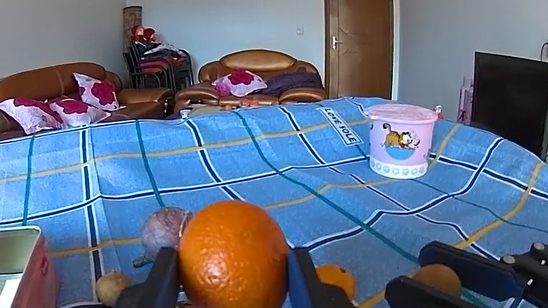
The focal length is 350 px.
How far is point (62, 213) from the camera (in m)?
0.340
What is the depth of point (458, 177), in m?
0.397
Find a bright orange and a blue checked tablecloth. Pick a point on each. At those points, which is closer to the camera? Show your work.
Bright orange: at (233, 263), depth ≈ 10.6 cm
Blue checked tablecloth: at (186, 178), depth ≈ 41.6 cm
Depths: 10.6 < 41.6
Answer: bright orange
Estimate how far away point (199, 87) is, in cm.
355.9
